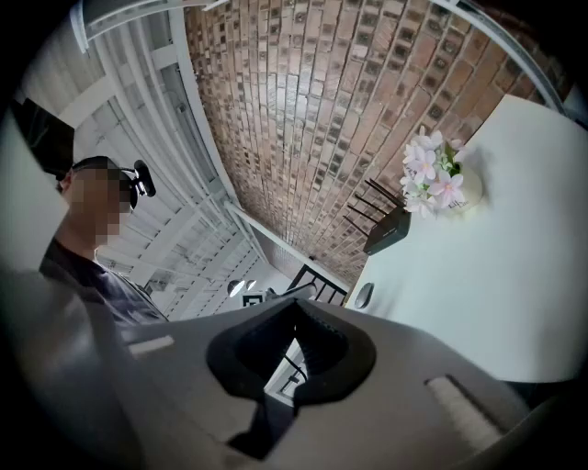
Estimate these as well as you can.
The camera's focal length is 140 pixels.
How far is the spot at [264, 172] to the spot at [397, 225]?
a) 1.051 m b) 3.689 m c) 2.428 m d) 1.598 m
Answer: a
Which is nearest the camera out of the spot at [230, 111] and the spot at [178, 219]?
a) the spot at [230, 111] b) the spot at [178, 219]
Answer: a
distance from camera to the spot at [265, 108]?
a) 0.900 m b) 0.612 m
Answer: b
